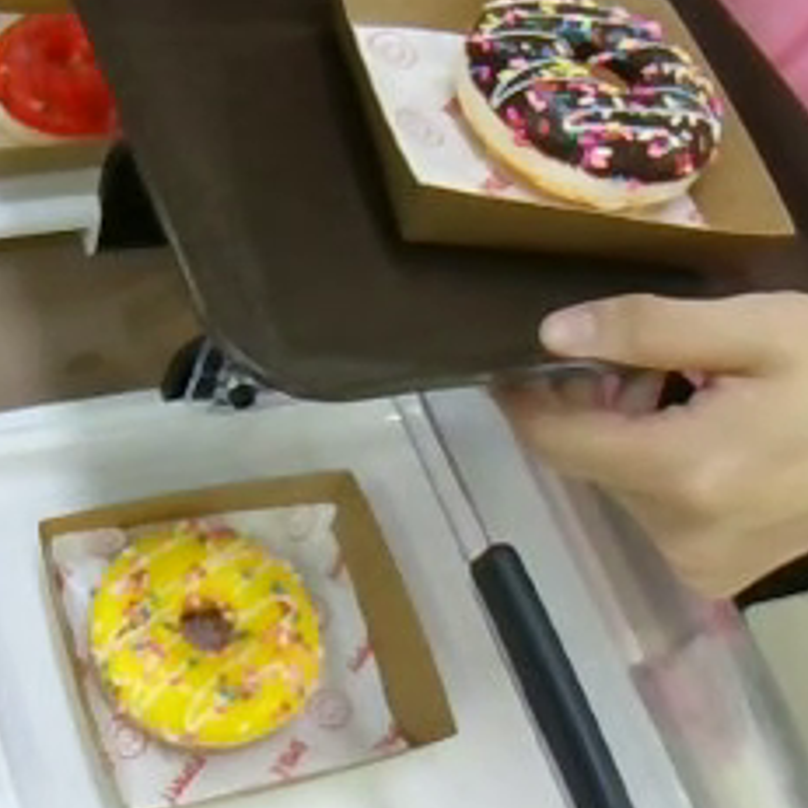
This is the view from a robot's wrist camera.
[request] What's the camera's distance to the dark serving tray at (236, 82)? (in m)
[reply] about 0.396 meters
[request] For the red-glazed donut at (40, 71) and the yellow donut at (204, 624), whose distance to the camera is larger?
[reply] the red-glazed donut
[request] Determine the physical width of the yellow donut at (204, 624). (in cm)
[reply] about 9.2 centimeters
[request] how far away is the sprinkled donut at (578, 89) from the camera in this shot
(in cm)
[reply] about 38.5 centimeters
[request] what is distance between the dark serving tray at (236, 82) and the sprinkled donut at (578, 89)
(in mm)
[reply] about 113 millimeters
